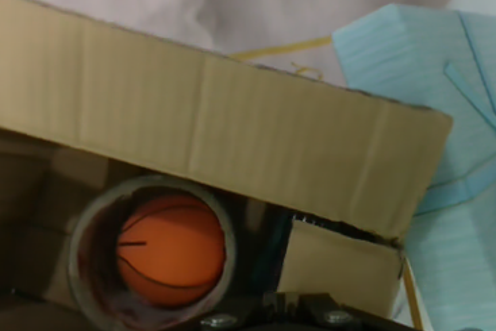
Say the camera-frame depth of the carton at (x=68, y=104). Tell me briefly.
Approximately 0.230m.

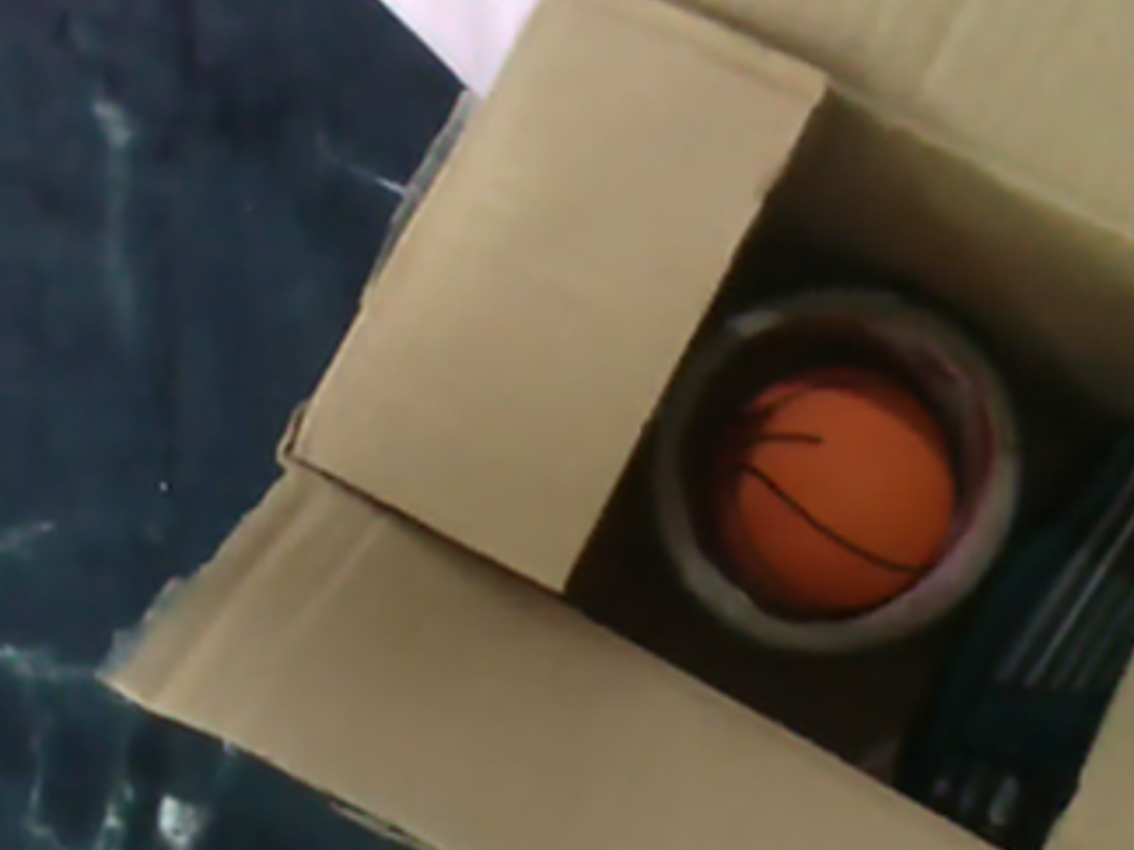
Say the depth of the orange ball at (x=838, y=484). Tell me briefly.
Approximately 0.367m.

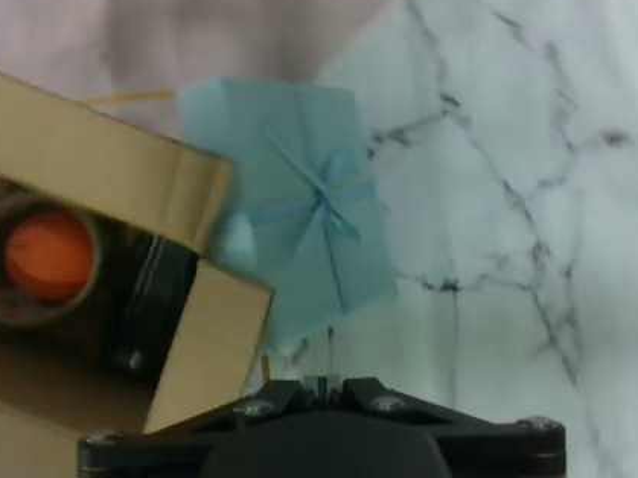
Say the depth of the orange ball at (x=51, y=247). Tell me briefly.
Approximately 0.442m.

